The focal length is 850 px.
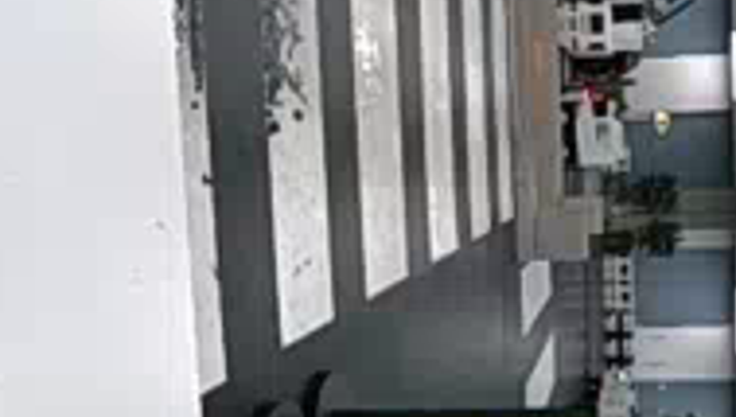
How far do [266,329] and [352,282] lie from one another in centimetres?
68.7

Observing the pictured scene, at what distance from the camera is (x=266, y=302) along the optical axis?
2465mm

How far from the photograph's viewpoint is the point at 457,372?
14.986 feet

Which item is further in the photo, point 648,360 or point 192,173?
point 648,360

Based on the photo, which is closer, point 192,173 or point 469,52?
point 192,173

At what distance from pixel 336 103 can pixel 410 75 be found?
910mm

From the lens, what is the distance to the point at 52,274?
0.509 m

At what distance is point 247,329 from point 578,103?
7.030 m

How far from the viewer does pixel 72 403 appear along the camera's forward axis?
51.9cm

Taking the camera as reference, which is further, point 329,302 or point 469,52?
point 469,52

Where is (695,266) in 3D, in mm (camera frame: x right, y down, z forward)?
(4356, 788, 10738)

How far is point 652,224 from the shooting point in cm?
1085.6

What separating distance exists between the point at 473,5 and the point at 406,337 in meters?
2.354

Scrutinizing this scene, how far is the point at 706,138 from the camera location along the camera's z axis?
34.903ft

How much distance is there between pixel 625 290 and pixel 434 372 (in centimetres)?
758.2

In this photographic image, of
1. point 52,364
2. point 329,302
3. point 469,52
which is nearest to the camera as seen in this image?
point 52,364

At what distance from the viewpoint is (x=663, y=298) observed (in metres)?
10.869

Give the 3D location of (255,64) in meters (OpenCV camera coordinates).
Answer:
(-0.291, -0.393, 2.437)

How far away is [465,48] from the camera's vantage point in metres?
4.893

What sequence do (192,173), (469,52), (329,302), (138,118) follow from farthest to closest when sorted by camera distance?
1. (469,52)
2. (329,302)
3. (192,173)
4. (138,118)

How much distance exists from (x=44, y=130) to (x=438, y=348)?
12.370 ft

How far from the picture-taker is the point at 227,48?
2.301 m

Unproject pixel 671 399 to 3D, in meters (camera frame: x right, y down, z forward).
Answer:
(4.067, 2.593, 10.842)
